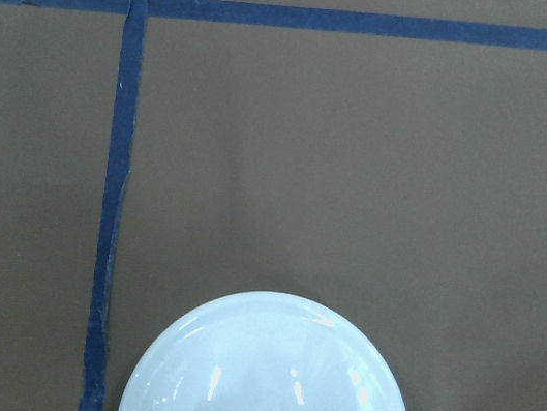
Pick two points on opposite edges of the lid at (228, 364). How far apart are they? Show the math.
True size ≈ 9.7 cm
Edges: (137, 364), (387, 364)
Apparent size = 387 - 137 = 250 px
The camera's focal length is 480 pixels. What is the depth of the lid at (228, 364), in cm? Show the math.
Distance = focal length × true size / apparent size = 480 × 9.7 / 250 = 18.6 cm
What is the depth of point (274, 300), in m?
0.19
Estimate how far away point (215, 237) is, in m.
0.20
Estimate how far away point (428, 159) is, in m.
0.20
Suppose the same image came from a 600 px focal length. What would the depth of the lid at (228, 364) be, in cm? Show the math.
Distance = focal length × true size / apparent size = 600 × 9.7 / 250 = 23.3 cm
